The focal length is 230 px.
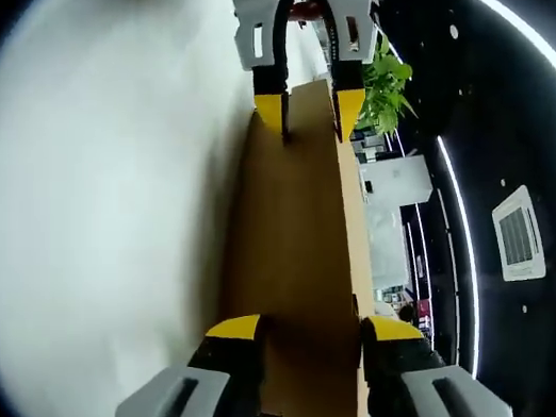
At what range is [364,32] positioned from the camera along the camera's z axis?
11.5cm

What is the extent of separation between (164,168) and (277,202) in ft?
0.268

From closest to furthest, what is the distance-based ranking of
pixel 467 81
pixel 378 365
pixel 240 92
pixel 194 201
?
pixel 378 365 → pixel 194 201 → pixel 240 92 → pixel 467 81

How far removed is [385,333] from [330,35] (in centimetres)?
18.9

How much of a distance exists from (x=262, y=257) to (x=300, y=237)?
2.9 centimetres

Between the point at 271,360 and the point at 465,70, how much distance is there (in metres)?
3.754

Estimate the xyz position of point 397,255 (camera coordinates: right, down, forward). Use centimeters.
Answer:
(60.9, 24.2, 101.3)

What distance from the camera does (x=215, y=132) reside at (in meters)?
0.188

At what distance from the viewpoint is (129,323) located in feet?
0.280

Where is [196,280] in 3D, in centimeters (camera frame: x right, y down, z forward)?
(-5.6, 4.7, 13.9)

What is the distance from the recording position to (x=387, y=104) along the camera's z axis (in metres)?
0.637

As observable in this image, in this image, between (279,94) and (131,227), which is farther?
(279,94)

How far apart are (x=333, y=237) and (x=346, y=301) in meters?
0.037

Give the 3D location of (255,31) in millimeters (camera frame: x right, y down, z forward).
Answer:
(-21, -129, 125)

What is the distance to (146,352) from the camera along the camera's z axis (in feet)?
0.286

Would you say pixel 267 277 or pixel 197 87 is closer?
pixel 267 277

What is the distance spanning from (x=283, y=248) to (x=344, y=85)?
0.129 meters

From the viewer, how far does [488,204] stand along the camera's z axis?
7.149ft

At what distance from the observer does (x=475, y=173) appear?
2.419 metres

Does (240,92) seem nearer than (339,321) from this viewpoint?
No

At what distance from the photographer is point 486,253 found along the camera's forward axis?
2.295 m

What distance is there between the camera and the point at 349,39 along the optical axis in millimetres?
123

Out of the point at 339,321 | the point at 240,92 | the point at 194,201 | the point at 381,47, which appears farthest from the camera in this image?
the point at 381,47
